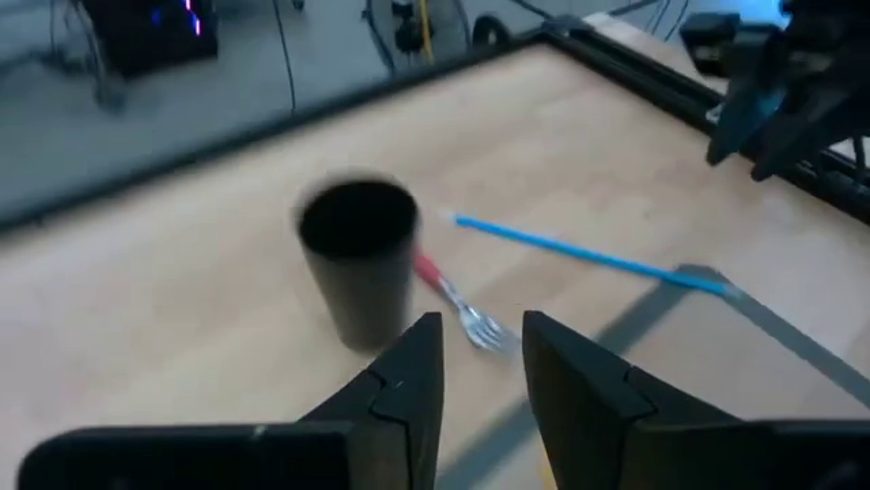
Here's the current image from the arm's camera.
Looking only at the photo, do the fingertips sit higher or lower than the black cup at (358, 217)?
Lower
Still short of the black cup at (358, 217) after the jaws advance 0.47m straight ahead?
Nope
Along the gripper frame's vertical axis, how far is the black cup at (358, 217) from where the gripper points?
Down 0.028m
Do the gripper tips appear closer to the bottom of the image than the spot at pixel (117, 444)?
Nope
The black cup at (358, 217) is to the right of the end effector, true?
Nope
